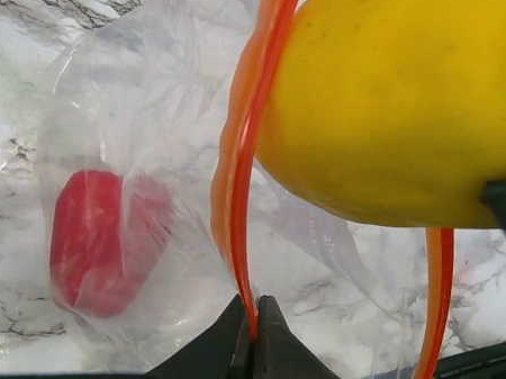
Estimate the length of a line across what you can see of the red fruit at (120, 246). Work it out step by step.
Actual size ≈ 7.2 cm
Edge pixels: (52, 237), (162, 252)
Size in pixels = √((162 - 52)² + (252 - 237)²) = 111 px
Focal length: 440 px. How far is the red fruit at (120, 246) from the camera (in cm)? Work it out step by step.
Depth = focal length · actual size / size in pixels = 440 · 7.2 / 111 = 28.5 cm
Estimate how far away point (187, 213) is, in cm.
31.0
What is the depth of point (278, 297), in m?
0.39
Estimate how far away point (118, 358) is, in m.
0.33
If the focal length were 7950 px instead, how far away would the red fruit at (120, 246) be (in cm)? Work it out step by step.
Depth = focal length · actual size / size in pixels = 7950 · 7.2 / 111 = 515.7 cm
